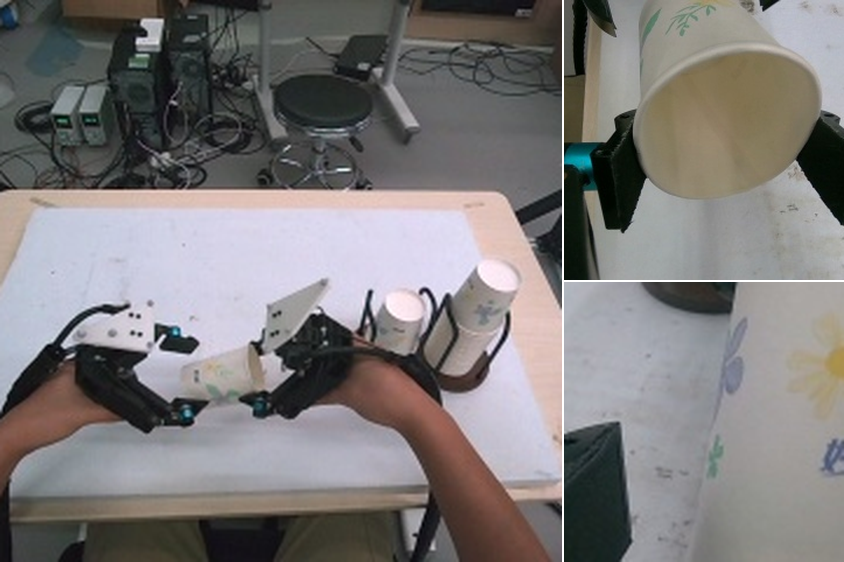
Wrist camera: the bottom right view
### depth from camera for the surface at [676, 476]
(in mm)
about 260 mm

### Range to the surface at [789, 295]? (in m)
about 0.101 m

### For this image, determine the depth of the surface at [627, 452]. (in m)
about 0.272 m

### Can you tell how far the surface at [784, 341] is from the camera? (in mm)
about 99 mm

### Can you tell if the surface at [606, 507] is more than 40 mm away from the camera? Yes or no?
yes

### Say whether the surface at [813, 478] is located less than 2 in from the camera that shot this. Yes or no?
no

